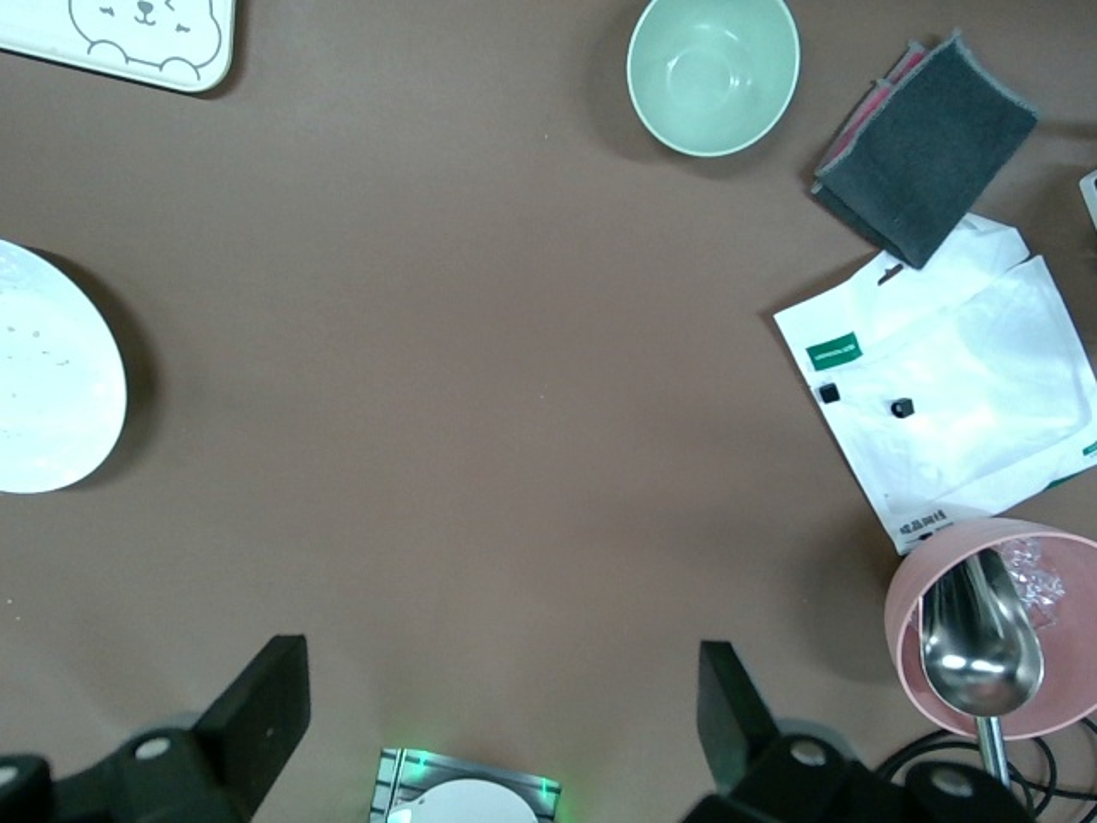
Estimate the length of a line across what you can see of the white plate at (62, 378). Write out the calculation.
Actual span ≈ 18.6 cm
Edge pixels: (63, 275), (63, 486)
Span in pixels = 486 - 275 = 211 px
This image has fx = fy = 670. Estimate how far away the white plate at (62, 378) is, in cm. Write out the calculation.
Distance from the camera = focal length · actual span / span in pixels = 670 · 18.6 / 211 = 59.1 cm
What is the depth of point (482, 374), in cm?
58.2
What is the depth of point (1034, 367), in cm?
56.2
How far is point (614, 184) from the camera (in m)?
0.54
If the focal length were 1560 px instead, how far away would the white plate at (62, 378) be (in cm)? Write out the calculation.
Distance from the camera = focal length · actual span / span in pixels = 1560 · 18.6 / 211 = 137.5 cm
